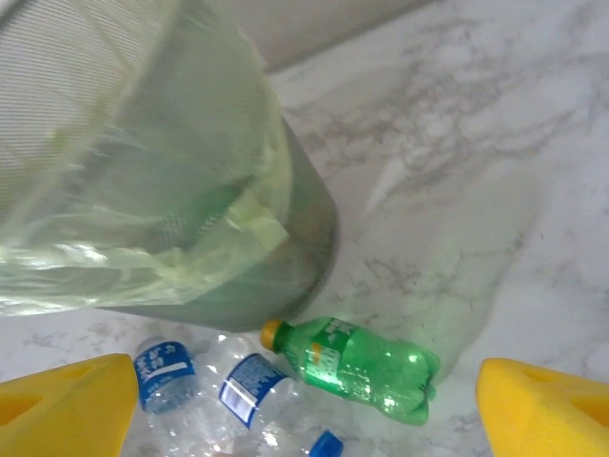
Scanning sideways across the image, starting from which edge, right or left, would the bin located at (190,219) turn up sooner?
left
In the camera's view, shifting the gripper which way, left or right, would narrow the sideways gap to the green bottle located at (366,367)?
right
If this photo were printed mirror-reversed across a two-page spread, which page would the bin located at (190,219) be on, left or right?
right
